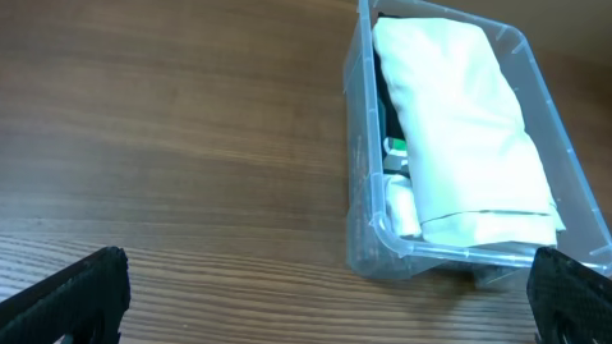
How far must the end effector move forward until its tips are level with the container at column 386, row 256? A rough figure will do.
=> 24cm
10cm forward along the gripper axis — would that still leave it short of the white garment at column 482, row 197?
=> yes
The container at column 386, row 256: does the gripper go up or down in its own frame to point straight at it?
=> down
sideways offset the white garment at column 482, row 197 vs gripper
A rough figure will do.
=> right 15cm
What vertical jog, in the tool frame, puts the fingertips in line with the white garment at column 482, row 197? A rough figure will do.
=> down 18cm
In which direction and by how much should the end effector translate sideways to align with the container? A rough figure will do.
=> right 5cm
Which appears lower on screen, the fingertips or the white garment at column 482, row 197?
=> the fingertips
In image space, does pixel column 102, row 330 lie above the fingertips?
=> no
